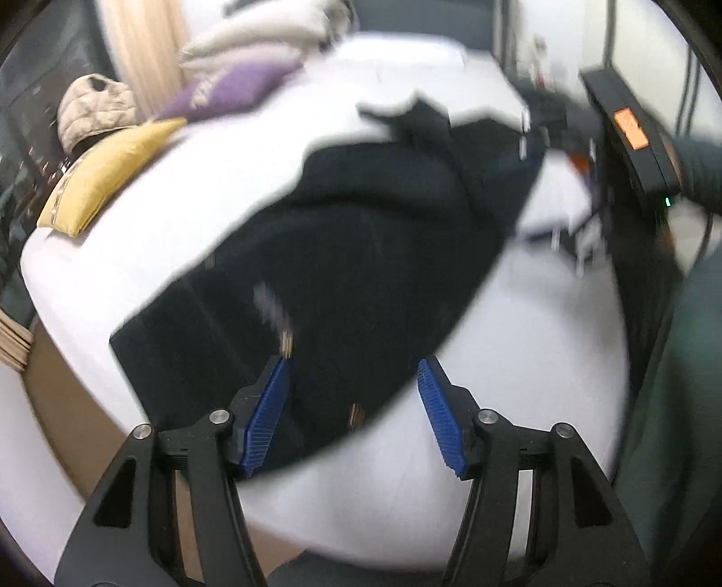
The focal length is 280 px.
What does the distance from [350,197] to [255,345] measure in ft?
0.67

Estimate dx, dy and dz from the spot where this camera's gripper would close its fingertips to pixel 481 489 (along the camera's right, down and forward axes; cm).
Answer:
(3.0, 1.1, -8.1)

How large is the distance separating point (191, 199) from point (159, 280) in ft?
0.58

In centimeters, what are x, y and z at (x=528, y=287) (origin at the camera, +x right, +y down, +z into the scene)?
(17.8, -0.9, 25.1)

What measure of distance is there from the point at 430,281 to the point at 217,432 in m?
0.23

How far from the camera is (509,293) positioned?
250mm

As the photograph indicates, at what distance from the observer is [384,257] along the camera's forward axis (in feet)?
0.93

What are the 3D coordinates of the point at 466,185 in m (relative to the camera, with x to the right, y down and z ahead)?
(0.144, -0.146, 0.326)

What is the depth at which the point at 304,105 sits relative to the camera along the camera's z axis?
0.62m

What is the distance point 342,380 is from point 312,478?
0.08m

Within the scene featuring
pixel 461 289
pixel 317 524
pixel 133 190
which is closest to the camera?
pixel 317 524

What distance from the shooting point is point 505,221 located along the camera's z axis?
0.974 feet

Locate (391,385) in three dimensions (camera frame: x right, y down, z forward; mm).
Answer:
(28, 70, 211)

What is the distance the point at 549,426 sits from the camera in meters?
0.17

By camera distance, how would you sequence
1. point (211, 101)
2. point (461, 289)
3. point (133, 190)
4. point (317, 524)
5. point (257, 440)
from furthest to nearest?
point (211, 101)
point (133, 190)
point (461, 289)
point (317, 524)
point (257, 440)

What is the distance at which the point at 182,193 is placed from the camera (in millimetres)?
410

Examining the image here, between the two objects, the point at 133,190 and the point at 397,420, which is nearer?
the point at 397,420

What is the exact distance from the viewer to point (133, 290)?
0.29m

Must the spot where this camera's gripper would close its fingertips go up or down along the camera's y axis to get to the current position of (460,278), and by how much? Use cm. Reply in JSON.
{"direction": "up", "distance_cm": 5.3}

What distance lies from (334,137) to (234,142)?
0.784 feet

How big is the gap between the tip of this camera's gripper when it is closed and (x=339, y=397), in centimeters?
9.1

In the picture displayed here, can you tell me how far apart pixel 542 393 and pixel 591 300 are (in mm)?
141

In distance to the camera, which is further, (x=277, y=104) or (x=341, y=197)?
(x=277, y=104)

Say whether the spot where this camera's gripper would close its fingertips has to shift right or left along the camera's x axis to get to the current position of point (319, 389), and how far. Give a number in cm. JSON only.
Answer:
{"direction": "left", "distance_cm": 3.0}

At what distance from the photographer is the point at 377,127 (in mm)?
481

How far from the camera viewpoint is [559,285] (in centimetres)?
25.0

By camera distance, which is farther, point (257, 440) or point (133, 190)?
point (133, 190)
